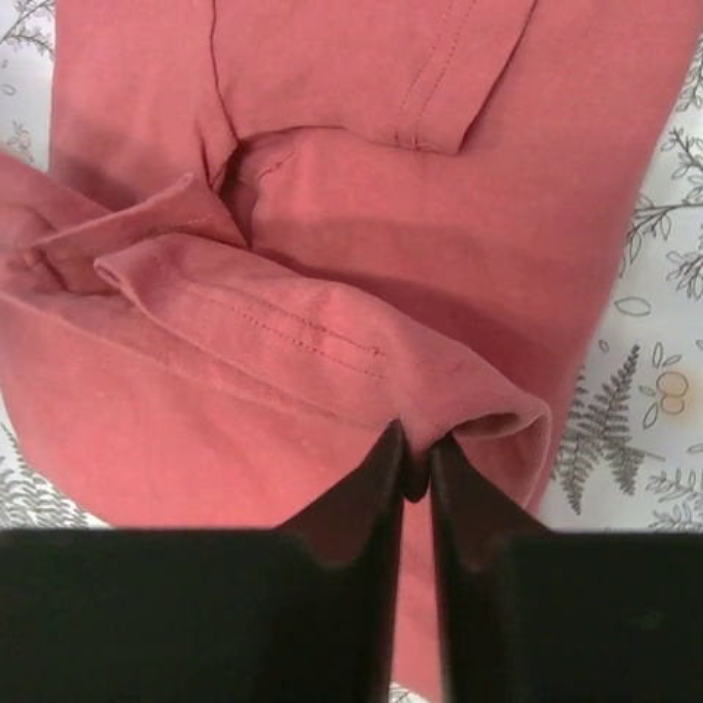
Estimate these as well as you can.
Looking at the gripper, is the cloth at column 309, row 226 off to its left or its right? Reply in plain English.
Left!
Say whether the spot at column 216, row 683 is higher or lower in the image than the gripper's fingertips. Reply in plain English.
The spot at column 216, row 683 is lower in the image.
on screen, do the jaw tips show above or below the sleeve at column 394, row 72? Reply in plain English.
In the image, the jaw tips are below the sleeve at column 394, row 72.
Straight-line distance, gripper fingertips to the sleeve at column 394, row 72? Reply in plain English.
About 11.4 centimeters from the sleeve at column 394, row 72.
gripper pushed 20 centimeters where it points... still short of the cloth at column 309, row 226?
No
